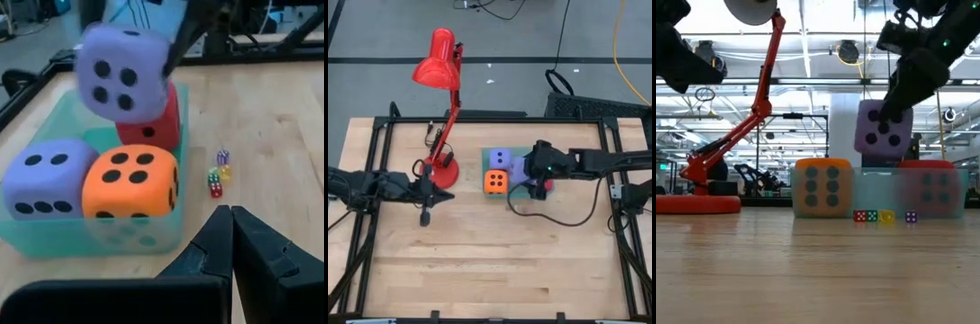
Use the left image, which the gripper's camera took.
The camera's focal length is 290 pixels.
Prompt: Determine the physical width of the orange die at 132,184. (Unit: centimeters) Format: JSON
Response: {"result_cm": 8.1}

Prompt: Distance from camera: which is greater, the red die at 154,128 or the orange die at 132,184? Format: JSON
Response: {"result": "red die"}

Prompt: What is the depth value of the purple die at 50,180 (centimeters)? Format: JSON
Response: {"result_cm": 26.0}

